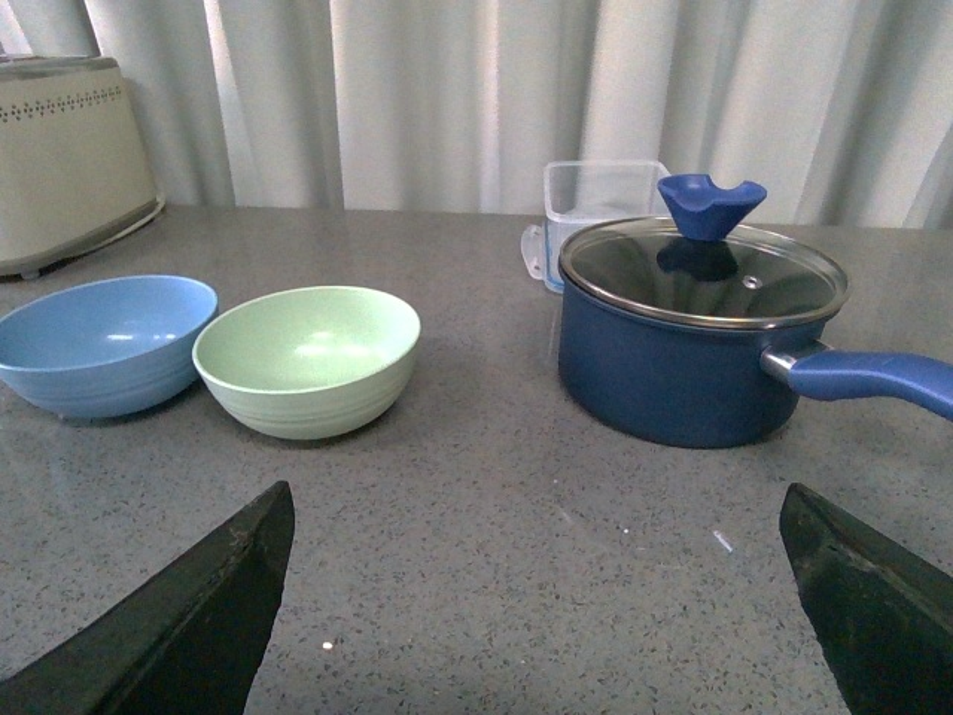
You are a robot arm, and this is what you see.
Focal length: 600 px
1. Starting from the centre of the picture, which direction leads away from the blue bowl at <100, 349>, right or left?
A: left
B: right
B
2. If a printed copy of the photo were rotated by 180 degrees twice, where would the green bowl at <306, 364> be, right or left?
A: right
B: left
B
